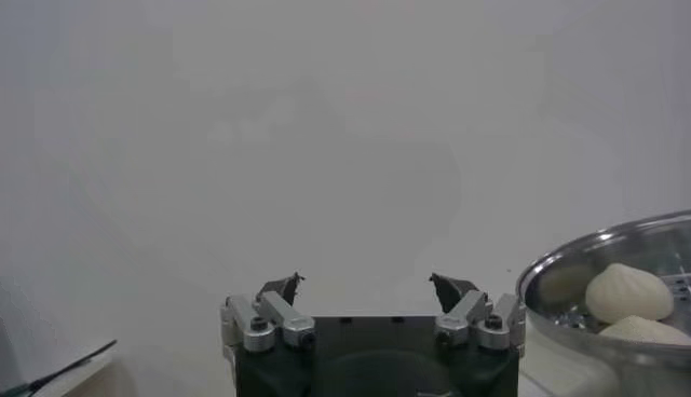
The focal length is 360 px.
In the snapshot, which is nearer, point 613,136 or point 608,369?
point 608,369

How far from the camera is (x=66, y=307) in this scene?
66.6cm

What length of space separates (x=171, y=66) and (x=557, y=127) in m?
0.72

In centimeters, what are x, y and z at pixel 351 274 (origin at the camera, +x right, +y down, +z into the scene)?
(0.8, 14.3, 68.3)

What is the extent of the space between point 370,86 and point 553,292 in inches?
17.20

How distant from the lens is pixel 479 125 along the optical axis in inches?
25.96

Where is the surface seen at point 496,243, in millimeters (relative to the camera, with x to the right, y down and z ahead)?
(289, 84, 688)

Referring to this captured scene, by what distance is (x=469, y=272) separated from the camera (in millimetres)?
695

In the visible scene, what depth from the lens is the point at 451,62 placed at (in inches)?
25.37

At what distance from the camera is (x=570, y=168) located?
67.5cm

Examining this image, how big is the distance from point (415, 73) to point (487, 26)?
0.16 meters

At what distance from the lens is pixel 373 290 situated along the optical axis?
68.9cm

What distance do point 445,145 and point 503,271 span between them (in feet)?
0.90

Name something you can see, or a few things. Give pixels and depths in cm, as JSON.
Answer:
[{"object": "baozi", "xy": [629, 292], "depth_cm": 36.2}]

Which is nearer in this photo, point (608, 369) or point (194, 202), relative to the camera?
point (608, 369)

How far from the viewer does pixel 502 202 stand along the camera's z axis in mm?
678

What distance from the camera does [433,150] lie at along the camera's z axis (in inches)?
26.03
